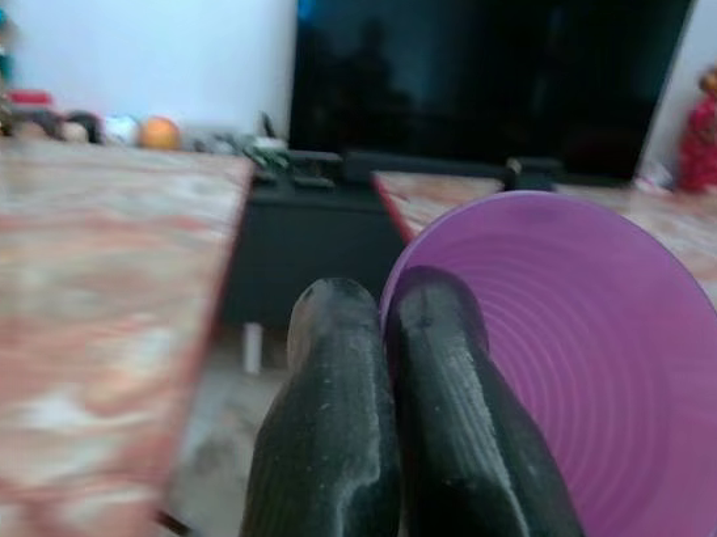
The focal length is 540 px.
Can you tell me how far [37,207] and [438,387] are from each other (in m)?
0.575

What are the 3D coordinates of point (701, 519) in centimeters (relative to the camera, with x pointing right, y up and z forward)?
(6.0, -4.4, 9.3)

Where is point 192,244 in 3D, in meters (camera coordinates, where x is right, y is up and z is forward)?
(-0.155, 0.022, 0.491)

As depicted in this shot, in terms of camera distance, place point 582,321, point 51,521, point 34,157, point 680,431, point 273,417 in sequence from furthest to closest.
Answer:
point 34,157
point 51,521
point 582,321
point 680,431
point 273,417

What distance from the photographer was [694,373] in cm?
10.9

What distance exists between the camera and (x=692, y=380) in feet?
0.358

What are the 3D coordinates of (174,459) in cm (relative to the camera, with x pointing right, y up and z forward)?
(-8.8, -9.1, 25.0)

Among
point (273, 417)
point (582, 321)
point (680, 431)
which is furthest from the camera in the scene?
point (582, 321)

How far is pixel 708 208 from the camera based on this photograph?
91.6 cm

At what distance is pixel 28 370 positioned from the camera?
11.23 inches

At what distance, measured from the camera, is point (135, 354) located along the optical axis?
312 mm

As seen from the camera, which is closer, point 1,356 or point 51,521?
point 51,521

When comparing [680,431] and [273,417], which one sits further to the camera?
[680,431]

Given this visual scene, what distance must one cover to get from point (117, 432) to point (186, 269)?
0.202m

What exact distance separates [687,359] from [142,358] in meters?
0.282

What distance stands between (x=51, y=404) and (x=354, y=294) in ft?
0.791

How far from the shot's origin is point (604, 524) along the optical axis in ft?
0.348

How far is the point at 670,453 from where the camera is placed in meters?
0.106

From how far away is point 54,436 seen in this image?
0.243m

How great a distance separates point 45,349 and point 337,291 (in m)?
0.285

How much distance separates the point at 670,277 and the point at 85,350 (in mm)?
304

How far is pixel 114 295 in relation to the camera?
14.88 inches

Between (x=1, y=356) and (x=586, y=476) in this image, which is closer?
(x=586, y=476)
